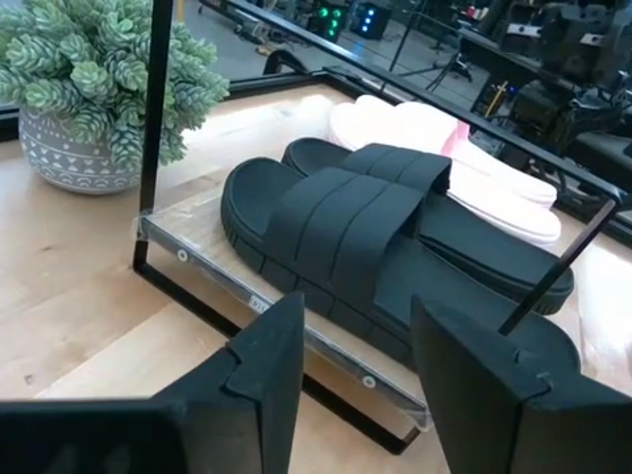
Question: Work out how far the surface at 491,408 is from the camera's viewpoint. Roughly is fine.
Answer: 3 inches

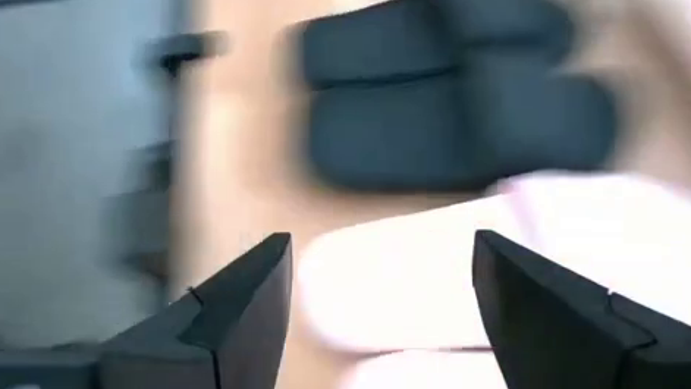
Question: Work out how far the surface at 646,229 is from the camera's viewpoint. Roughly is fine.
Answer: 11 inches

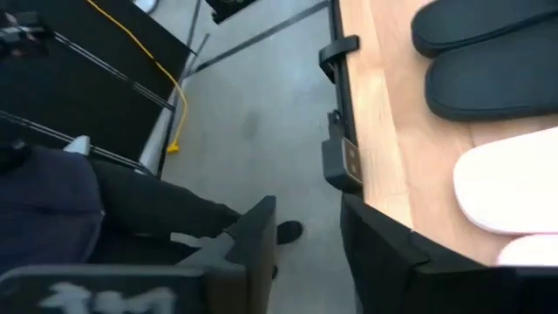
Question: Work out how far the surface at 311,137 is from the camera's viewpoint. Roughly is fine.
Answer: 56 inches

